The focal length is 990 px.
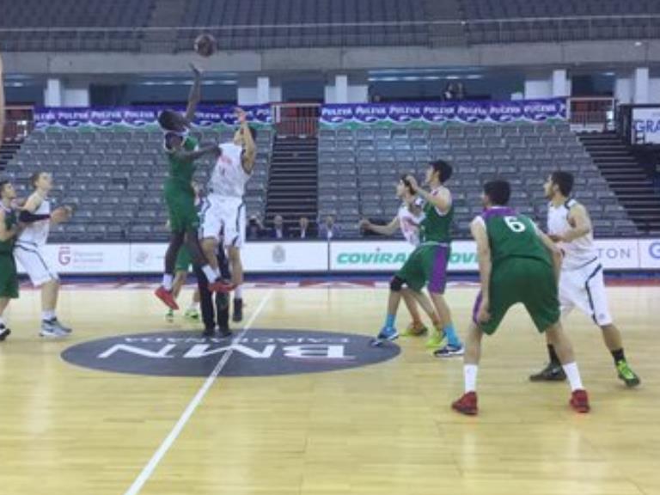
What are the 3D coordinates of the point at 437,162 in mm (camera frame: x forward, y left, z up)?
(10085, -1067, 836)

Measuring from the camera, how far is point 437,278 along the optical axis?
10.3 meters

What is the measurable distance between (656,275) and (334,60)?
1469cm

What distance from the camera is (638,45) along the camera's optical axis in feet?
106

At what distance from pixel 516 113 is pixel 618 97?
744cm

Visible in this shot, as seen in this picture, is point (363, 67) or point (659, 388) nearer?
point (659, 388)

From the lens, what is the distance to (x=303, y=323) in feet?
42.2

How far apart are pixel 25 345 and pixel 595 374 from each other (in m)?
6.16

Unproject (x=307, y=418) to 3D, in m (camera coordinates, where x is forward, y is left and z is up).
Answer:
(7.31, 0.17, -1.26)

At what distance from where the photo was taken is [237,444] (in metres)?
6.44

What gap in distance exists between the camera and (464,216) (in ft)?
76.5

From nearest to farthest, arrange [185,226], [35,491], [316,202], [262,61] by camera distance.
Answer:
[35,491]
[185,226]
[316,202]
[262,61]

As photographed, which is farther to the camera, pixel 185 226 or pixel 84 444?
pixel 185 226

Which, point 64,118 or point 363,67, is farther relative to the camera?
point 363,67

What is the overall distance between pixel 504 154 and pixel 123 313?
14.3 m

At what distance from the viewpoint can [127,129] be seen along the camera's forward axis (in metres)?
27.0

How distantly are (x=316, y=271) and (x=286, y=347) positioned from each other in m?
10.6

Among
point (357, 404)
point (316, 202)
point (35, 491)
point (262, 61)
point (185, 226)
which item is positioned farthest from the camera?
point (262, 61)

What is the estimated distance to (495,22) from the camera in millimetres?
33441

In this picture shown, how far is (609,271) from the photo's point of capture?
2141 centimetres

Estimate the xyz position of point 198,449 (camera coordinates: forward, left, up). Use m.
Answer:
(6.28, 0.85, -1.30)

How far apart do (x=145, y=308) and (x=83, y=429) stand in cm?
801

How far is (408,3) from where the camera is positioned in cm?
3580
